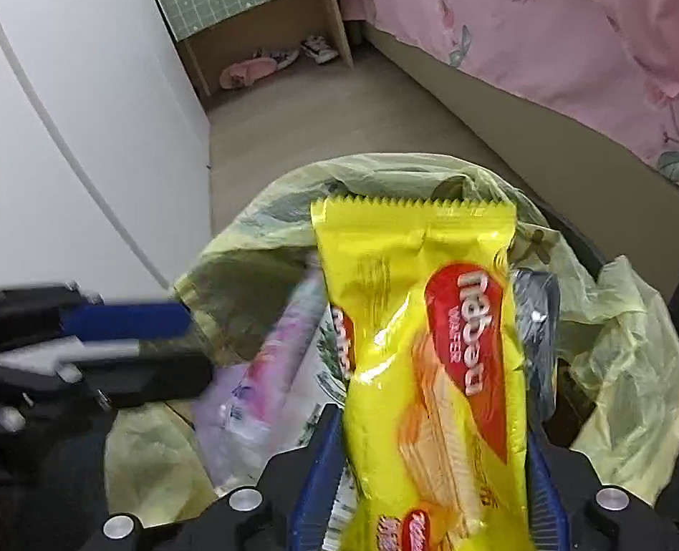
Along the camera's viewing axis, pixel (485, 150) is 97.7 centimetres out.
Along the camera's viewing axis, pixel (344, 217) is 13.3 centimetres out.
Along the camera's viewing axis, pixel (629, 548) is 5.0 centimetres out.
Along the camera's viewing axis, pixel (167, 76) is 112.0 centimetres out.
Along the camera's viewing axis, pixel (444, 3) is 80.5 centimetres out.
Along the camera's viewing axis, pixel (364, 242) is 12.9 centimetres out.
